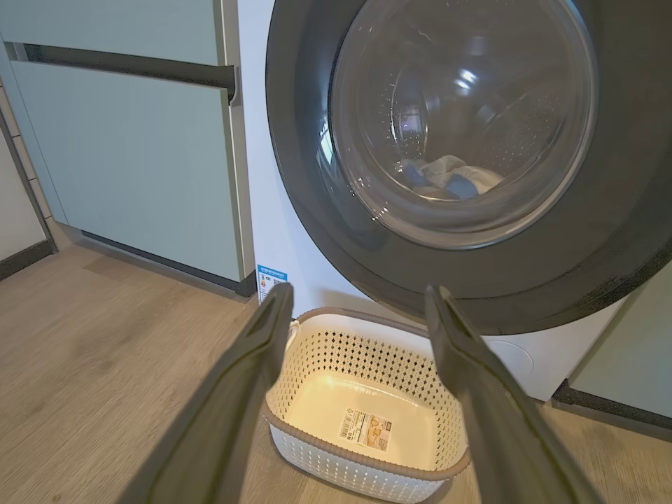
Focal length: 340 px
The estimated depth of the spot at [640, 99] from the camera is 30 centimeters.
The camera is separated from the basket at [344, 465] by 43 centimeters.
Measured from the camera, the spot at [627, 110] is 31 centimeters away.
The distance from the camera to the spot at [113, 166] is 71 centimeters.
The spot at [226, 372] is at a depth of 7 centimeters.
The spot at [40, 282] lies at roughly 87 centimeters from the camera.
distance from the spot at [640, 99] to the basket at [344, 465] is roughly 52 centimeters
